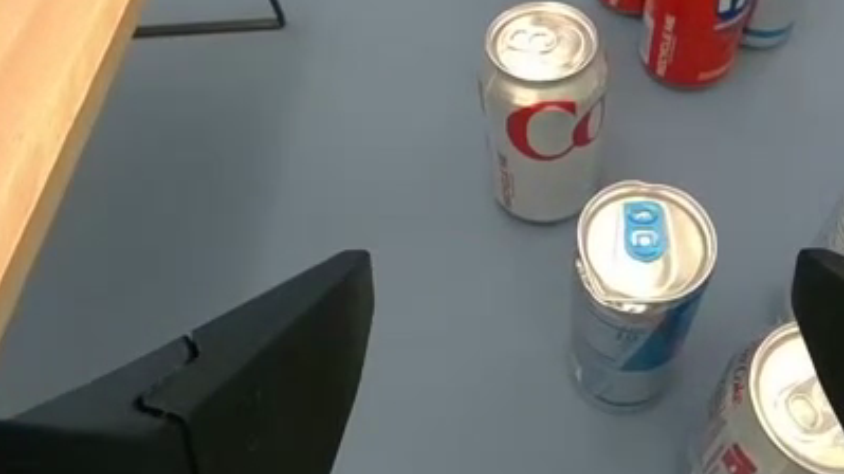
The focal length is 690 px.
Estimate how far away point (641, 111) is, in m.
0.47
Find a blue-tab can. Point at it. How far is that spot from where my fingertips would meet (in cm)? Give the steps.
Where the fingertips would meet: at (584, 280), depth ≈ 11.0 cm
Blue-tab can: at (641, 293), depth ≈ 25.0 cm
Forward = object depth − fingertip depth = 25.0 − 11.0 = 14.0 cm
Right of the fingertips ≈ 3.4 cm
Down from the fingertips ≈ 2.9 cm
Distance = √(forward² + right² + down²) = √(14.0² + 3.4² + 2.9²) = 14.7 cm
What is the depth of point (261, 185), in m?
0.44
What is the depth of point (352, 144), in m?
0.46
